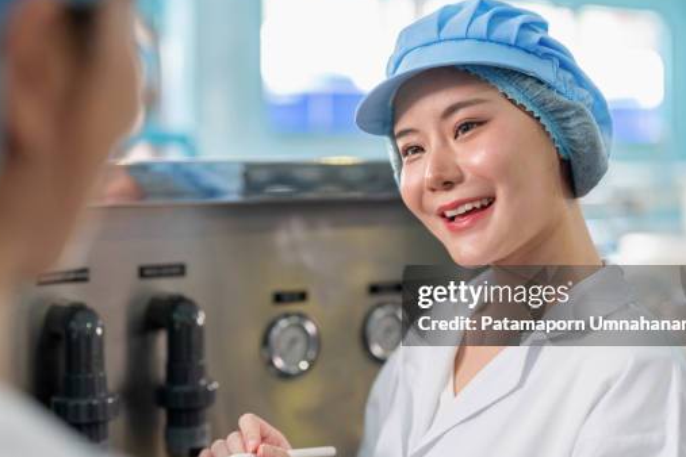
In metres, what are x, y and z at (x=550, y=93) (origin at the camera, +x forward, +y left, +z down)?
(0.83, -0.17, -0.11)

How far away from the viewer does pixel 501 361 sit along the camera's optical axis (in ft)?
2.87

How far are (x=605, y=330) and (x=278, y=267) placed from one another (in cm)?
40

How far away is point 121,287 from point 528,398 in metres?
0.43

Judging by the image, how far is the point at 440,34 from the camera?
84cm

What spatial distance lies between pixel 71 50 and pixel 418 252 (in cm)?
86

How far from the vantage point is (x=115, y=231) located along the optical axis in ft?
3.30

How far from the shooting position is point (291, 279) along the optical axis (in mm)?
1120

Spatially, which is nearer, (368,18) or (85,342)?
(85,342)

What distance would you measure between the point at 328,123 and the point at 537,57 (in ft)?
8.39

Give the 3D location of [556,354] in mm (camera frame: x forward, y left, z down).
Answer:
(847, -182, 108)

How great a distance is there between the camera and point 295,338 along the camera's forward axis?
1116 mm

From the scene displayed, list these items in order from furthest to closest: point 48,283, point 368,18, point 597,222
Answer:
point 368,18
point 597,222
point 48,283

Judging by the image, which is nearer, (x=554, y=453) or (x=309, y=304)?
(x=554, y=453)

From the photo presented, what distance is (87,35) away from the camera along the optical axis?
368mm

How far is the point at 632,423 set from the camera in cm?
78

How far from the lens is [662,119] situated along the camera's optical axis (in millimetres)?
4266

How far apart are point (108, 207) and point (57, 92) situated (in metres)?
0.64

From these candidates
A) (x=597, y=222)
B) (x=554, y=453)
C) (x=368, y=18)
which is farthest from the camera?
(x=368, y=18)

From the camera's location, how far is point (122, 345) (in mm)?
1013

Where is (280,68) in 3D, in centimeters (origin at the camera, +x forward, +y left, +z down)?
(321, 20, -52)

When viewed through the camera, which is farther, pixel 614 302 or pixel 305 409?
pixel 305 409

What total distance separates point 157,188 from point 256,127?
7.24 feet
